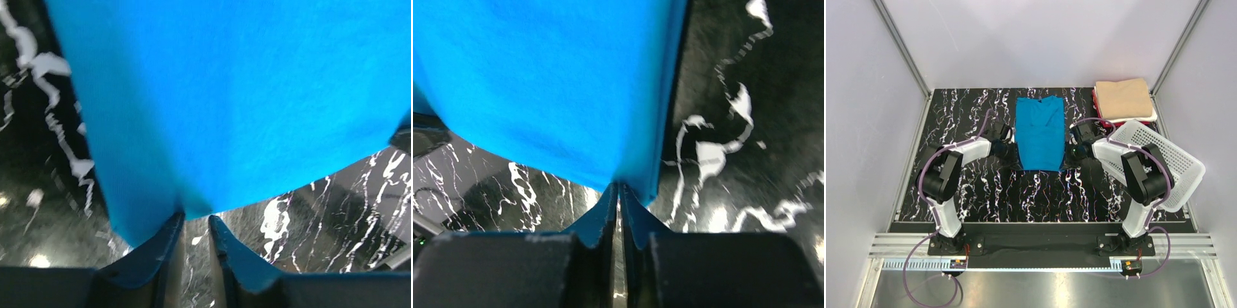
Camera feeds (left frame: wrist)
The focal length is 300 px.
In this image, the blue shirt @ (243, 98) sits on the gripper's right.
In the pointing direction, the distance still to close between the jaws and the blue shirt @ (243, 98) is 1 in.
